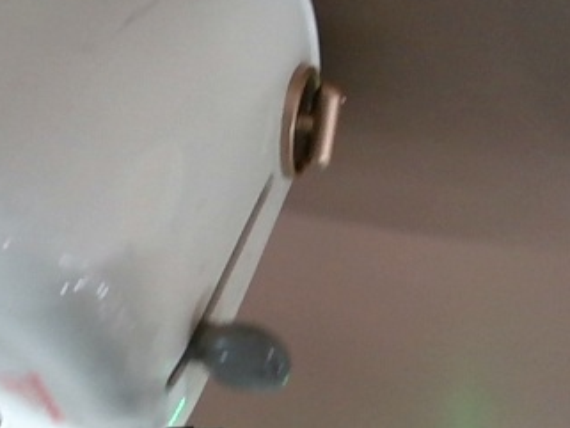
How long is the toaster button at its longest point (millimeters)? No need to be exact. Reply in plain English. -> Estimated 27 millimetres.
depth from camera for the round beige knob
(in millimeters) No need to be exact. Reply in plain English. -> About 233 millimetres from the camera.
What's the distance to the toaster button from the camera position (millimeters)? No need to be exact. Reply in plain English. -> It's roughly 170 millimetres from the lens.
